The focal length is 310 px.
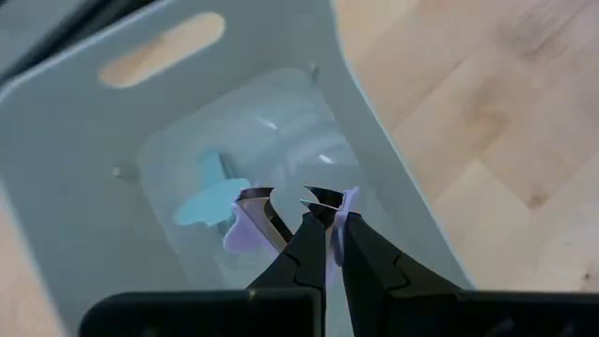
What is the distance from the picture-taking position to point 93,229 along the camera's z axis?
0.13 meters

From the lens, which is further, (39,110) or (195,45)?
(195,45)

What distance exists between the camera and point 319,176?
184mm

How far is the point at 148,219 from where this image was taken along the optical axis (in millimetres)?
169

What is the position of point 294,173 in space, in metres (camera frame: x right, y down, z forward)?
(-0.003, 0.003, 0.184)

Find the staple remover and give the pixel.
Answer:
[250,222]

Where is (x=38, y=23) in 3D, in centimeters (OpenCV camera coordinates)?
(-16.4, -9.1, 19.2)

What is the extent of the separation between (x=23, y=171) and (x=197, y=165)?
82 mm

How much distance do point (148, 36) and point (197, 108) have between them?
6.6cm

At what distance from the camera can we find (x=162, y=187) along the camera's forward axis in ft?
0.60

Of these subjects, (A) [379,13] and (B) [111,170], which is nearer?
(B) [111,170]

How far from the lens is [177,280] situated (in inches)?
6.45

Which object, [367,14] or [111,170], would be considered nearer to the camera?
[111,170]

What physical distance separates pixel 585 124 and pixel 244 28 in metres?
0.21

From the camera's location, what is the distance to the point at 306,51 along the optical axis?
0.16 meters

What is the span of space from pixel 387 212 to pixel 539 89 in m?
0.12

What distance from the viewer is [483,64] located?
0.615 ft

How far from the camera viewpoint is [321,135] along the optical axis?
18.5cm
